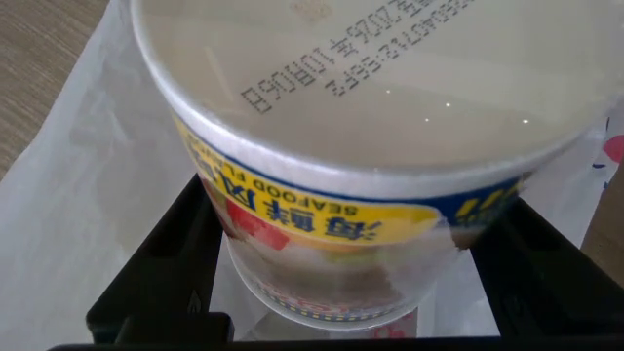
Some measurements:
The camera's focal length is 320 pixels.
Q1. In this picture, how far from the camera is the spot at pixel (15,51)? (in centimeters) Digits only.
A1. 17.5

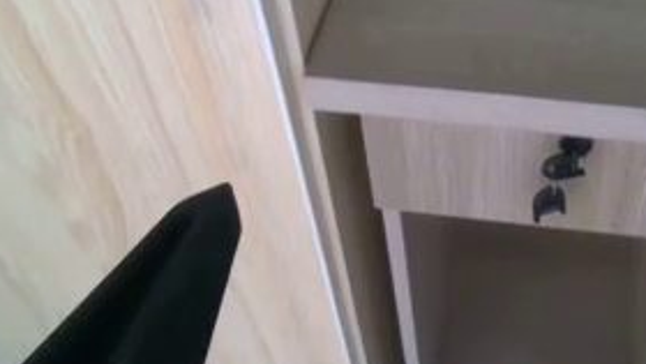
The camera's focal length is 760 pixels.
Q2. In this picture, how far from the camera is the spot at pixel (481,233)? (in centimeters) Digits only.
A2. 102.9

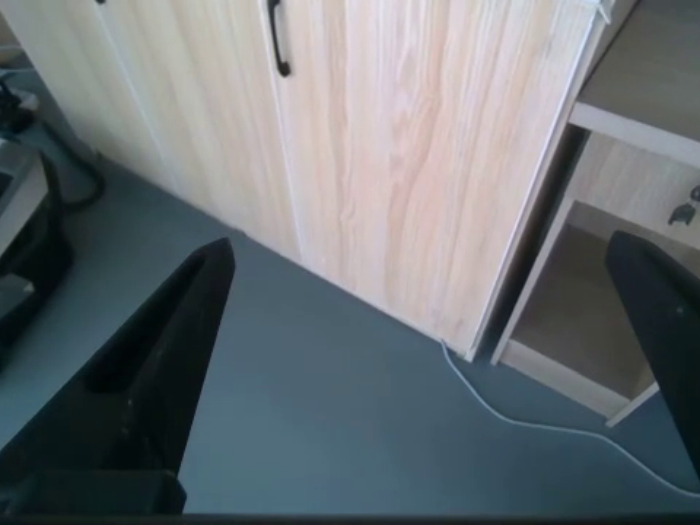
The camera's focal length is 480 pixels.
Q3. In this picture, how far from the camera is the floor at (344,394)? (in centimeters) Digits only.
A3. 99.8

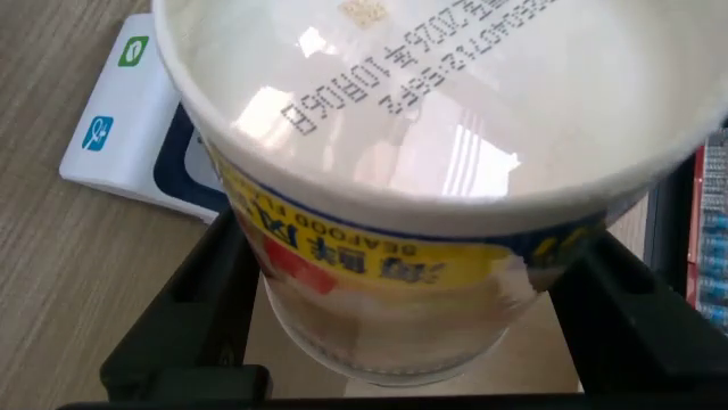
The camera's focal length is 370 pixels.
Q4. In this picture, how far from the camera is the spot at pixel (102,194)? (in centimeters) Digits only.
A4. 20.7

